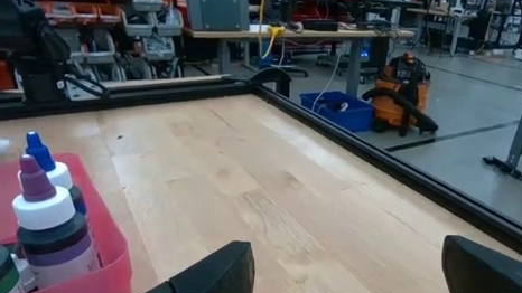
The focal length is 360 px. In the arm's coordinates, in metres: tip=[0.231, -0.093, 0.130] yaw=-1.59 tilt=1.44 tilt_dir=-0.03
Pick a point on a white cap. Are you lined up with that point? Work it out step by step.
White cap: pixel (40, 215)
Going straight down, the gripper lands: below the image
Offset right in the image ≈ -0.156 m
Offset up in the image ≈ 0.075 m
Image right, in the arm's axes = (cos(yaw), sin(yaw)) = (cos(-1.59), sin(-1.59)) = (-0.019, -1.000)
Image up, in the arm's axes = (-sin(yaw), cos(yaw)) = (1.000, -0.019)
Move = offset right × image right + offset up × image up = -0.156 × (-0.019, -1.000) + 0.075 × (1.000, -0.019) = (0.078, 0.155) m
New position = tip + move = (0.231, -0.093) + (0.078, 0.155) = (0.309, 0.062) m
Distance to move = √(0.078² + 0.155²) = 0.174 m
Lined up (within 0.02 m)? 0.174 ≥ 0.02, so no
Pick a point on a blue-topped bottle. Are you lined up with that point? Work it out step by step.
Blue-topped bottle: pixel (63, 179)
Going straight down, the gripper lands: below the image
Offset right in the image ≈ -0.163 m
Offset up in the image ≈ 0.107 m
Image right, in the arm's axes = (cos(yaw), sin(yaw)) = (cos(-1.59), sin(-1.59)) = (-0.019, -1.000)
Image up, in the arm's axes = (-sin(yaw), cos(yaw)) = (1.000, -0.019)
Move = offset right × image right + offset up × image up = -0.163 × (-0.019, -1.000) + 0.107 × (1.000, -0.019) = (0.110, 0.161) m
New position = tip + move = (0.231, -0.093) + (0.110, 0.161) = (0.341, 0.068) m
Distance to move = √(0.110² + 0.161²) = 0.195 m
Lined up (within 0.02 m)? 0.195 ≥ 0.02, so no
